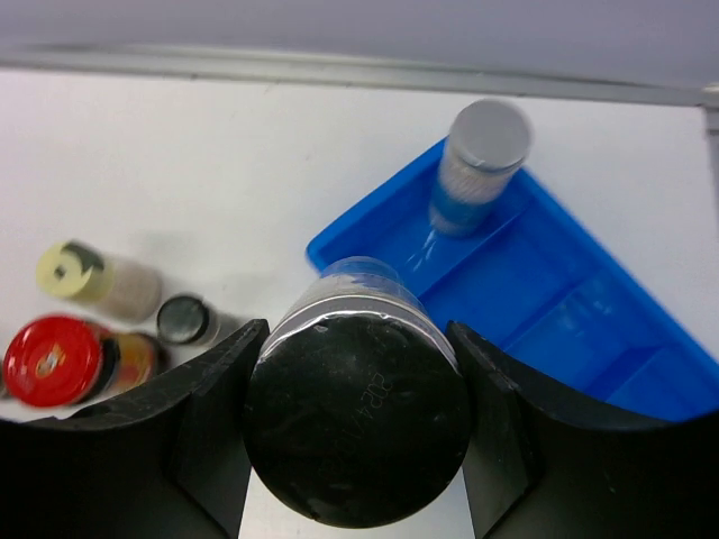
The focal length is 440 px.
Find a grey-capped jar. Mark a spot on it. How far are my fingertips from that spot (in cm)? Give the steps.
Where the fingertips would meet: pixel (355, 329), depth ≈ 14.9 cm
Grey-capped jar: pixel (478, 168), depth ≈ 31.7 cm
Forward = object depth − fingertip depth = 31.7 − 14.9 = 16.8 cm
Right of the fingertips ≈ 8.8 cm
Down from the fingertips ≈ -9.2 cm
Distance = √(forward² + right² + down²) = √(16.8² + 8.8² + (-9.2)²) = 21.1 cm
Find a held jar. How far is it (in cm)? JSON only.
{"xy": [357, 421], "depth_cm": 10.1}
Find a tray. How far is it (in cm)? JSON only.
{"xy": [584, 326], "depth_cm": 42.7}
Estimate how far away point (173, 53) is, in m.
0.526
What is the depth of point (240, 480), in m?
0.117
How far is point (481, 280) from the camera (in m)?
0.441
